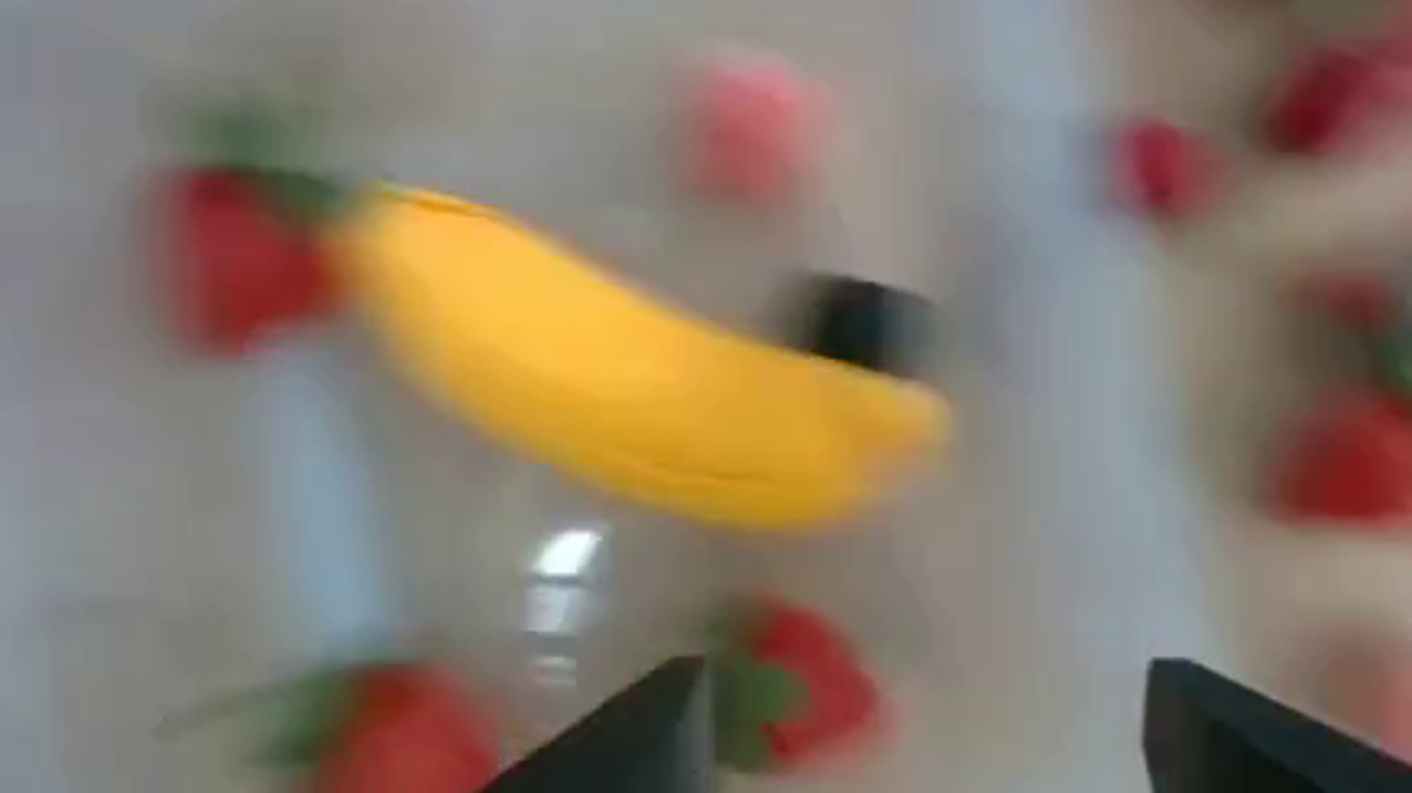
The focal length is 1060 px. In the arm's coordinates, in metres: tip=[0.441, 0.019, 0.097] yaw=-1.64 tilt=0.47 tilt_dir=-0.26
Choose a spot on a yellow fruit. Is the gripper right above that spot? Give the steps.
Yellow fruit: pixel (743, 432)
Where the gripper would land: (861, 677)
Gap right in the picture ≈ -0.024 m
Gap up in the picture ≈ 0.039 m
Picture right, in the arm's axes = (cos(yaw), sin(yaw)) = (cos(-1.64), sin(-1.64)) = (-0.069, -0.998)
Picture up, in the arm's axes = (-sin(yaw), cos(yaw)) = (0.998, -0.069)
Move = gap right · picture right + gap up · picture up = -0.024 · (-0.069, -0.998) + 0.039 · (0.998, -0.069) = (0.041, 0.021) m
New position = tip + move = (0.441, 0.019) + (0.041, 0.021) = (0.482, 0.040) m
Length of the move = √(0.041² + 0.021²) = 0.046 m
Lined up (within 0.02 m)? 0.046 ≥ 0.02, so no
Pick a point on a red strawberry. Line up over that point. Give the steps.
Red strawberry: pixel (254, 283)
Where the gripper would land: (861, 677)
Gap right in the picture ≈ -0.106 m
Gap up in the picture ≈ 0.065 m
Picture right, in the arm's axes = (cos(yaw), sin(yaw)) = (cos(-1.64), sin(-1.64)) = (-0.069, -0.998)
Picture up, in the arm's axes = (-sin(yaw), cos(yaw)) = (0.998, -0.069)
Move = gap right · picture right + gap up · picture up = -0.106 · (-0.069, -0.998) + 0.065 · (0.998, -0.069) = (0.072, 0.101) m
New position = tip + move = (0.441, 0.019) + (0.072, 0.101) = (0.513, 0.120) m
Length of the move = √(0.072² + 0.101²) = 0.124 m
Already lined up (within 0.02 m)? 0.124 ≥ 0.02, so no
